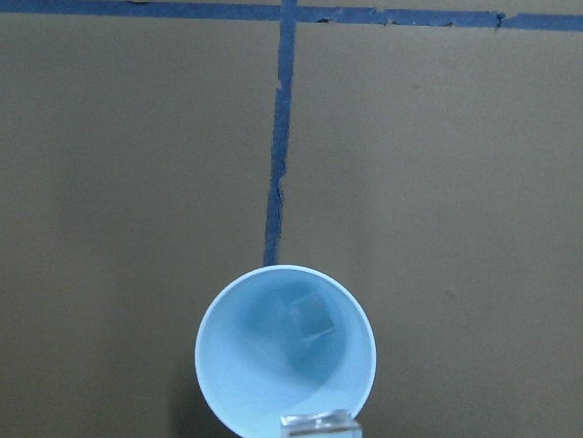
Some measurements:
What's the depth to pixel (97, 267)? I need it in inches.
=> I'd say 11.4 in.
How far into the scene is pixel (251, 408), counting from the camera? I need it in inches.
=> It's roughly 8.9 in from the lens.
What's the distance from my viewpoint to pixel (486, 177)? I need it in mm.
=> Depth: 284 mm.
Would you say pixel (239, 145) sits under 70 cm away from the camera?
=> yes
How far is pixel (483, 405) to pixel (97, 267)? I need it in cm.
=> I'd say 24.4 cm.
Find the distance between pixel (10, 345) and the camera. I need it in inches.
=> Somewhere near 11.4 in.
